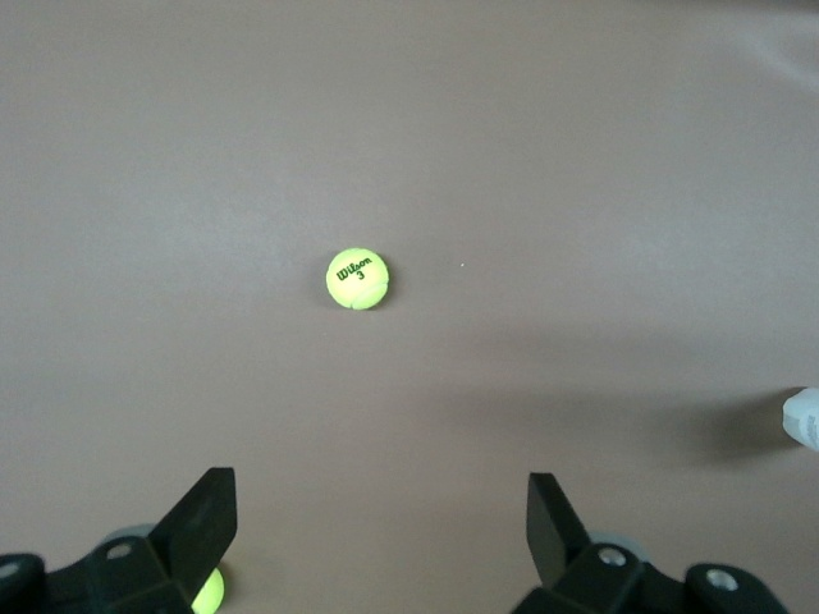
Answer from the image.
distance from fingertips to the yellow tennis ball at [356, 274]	0.384 meters
